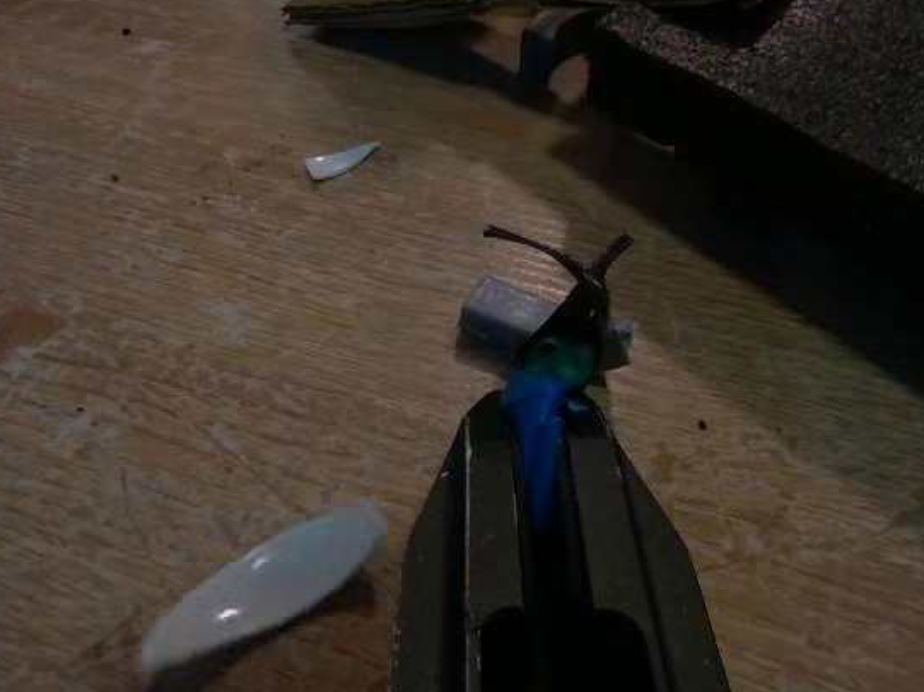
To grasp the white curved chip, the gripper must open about 0.011 m.
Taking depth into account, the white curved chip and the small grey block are 0.061 m apart.
